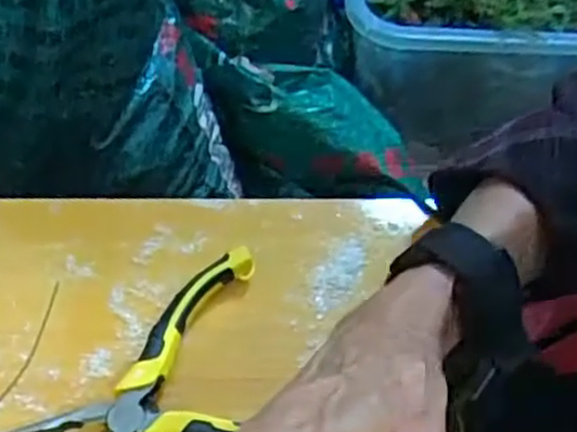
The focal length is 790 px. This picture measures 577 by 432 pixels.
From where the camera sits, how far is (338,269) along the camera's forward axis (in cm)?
40.0

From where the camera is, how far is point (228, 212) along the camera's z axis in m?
0.416

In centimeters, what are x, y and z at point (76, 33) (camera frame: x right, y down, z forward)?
(-14.3, -12.2, 53.9)

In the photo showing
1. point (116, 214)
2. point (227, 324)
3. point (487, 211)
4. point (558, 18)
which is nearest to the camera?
point (487, 211)

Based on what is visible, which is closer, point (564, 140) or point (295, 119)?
point (564, 140)

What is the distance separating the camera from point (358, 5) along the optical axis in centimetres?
90.2

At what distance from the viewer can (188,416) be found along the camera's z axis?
33.3 cm

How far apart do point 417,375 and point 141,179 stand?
450mm

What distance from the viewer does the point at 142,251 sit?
1.311 feet

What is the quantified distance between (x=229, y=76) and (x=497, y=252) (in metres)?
0.493

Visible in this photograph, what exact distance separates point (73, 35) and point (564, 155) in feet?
1.119

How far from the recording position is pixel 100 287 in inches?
15.23

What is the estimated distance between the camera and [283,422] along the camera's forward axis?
0.755ft

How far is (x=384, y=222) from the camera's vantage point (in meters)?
0.419

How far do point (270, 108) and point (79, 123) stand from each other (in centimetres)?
22.1

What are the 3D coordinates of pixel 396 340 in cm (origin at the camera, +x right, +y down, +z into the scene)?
(3.7, 4.2, 26.5)

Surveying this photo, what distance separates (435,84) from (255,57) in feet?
0.834

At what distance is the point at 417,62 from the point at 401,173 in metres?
0.192

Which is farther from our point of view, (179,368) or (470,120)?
(470,120)

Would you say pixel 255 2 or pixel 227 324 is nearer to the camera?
pixel 227 324

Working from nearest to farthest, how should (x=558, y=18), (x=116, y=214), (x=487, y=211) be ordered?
(x=487, y=211), (x=116, y=214), (x=558, y=18)

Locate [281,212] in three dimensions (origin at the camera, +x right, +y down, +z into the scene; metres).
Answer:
(-0.004, -0.001, 0.422)

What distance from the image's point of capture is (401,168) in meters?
0.792
